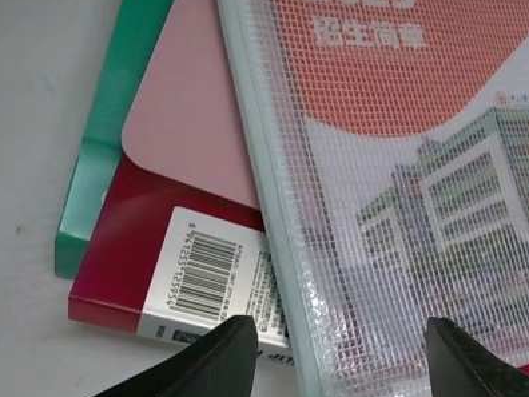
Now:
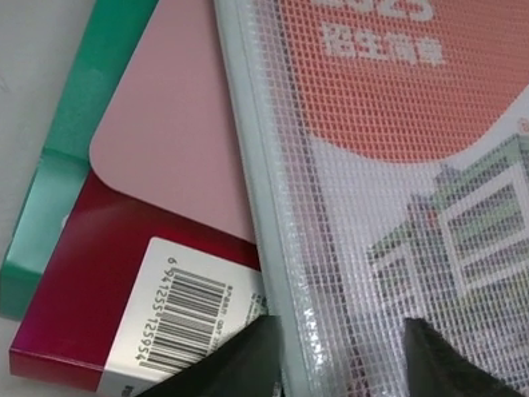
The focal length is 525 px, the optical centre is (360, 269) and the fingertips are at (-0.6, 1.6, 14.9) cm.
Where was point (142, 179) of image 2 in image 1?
[165, 159]
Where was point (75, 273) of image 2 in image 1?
[115, 238]
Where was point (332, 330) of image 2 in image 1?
[326, 279]
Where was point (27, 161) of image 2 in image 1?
[71, 146]
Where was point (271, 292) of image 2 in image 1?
[275, 248]
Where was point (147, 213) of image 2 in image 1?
[170, 187]
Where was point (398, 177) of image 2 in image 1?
[383, 149]
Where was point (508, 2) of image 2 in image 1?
out of view
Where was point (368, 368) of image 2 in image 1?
[357, 310]
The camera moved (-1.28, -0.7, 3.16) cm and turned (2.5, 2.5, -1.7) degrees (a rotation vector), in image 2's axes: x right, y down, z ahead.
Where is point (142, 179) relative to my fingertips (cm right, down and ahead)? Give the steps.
Match in image 1: (165, 159)
Lens distortion: small
With the camera's turn undone = (165, 159) rotated by (-2.5, -2.5, 1.7) degrees = (143, 175)
Parallax in y = 175 - 179 = -4 px, too small to triangulate
Depth ≈ 15.7 cm
Right of the camera = (x - centre x) × depth / focal length = (142 - 360) × 15.7 / 525 = -6.5 cm
Down from the camera = (y - centre y) × depth / focal length = (179 - 269) × 15.7 / 525 = -2.7 cm
From the fingertips = (right, down, depth) - fingertips = (-6.5, -2.7, 15.7) - (-0.6, 1.6, 14.9) = (-5.9, -4.3, 0.8) cm
Between the fingers? no
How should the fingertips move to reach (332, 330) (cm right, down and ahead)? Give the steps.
Match in image 1: (326, 279)
Lens distortion: small
With the camera's turn undone = (326, 279) rotated by (-2.5, -2.5, 1.7) degrees = (302, 301)
Parallax in x = 302 - 332 = -30 px
Pixels from centre = 302 - 360 = -58 px
Depth = (focal length × move right - pixels from centre × move ahead) / parallax = (525 × (-1.28) - (-58) × 3.16) / (-30) = (-672 - (-183.28)) / (-30) = -488.72 / (-30) = 16.3 cm
Right of the camera = (x - centre x) × depth / focal length = (332 - 360) × 16.3 / 525 = -0.9 cm
Down from the camera = (y - centre y) × depth / focal length = (330 - 269) × 16.3 / 525 = 1.9 cm
From the fingertips = (right, down, depth) - fingertips = (-0.9, 1.9, 16.3) - (-0.6, 1.6, 14.9) = (-0.3, 0.3, 1.4) cm
Between the fingers? maybe
